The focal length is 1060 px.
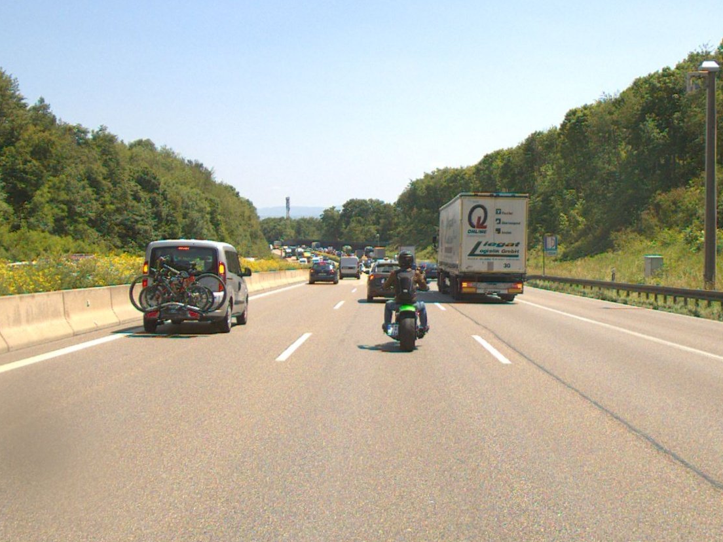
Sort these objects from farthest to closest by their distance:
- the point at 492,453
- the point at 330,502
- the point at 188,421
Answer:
the point at 188,421 > the point at 492,453 > the point at 330,502

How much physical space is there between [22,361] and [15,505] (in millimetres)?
9601

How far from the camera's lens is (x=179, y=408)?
10.8 metres

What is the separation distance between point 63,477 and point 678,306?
30.1 m

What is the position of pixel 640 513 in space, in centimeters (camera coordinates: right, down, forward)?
(170, 141, 640)

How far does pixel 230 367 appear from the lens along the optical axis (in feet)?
49.2

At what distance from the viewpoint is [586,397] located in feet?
39.0

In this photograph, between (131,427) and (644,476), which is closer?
(644,476)

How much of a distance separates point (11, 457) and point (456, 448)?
3.47 meters

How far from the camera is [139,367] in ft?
49.4

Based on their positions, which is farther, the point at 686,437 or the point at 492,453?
the point at 686,437

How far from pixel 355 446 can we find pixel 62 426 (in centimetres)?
286

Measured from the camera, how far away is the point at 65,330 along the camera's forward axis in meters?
20.0

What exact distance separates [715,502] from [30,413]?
22.1 feet

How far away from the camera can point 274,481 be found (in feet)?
24.1

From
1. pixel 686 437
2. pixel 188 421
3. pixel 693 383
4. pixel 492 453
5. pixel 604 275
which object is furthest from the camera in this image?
pixel 604 275

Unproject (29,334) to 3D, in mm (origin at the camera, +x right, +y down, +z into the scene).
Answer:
(-5576, 1013, 18071)

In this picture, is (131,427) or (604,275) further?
(604,275)

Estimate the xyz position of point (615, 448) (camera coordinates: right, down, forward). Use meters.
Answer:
(2.08, 1.39, 8.62)

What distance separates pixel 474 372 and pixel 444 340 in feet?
17.8

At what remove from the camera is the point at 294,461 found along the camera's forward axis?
8013 millimetres

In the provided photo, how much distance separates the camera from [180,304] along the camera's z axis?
20.7 meters

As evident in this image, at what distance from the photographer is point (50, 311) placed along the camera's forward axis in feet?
64.0
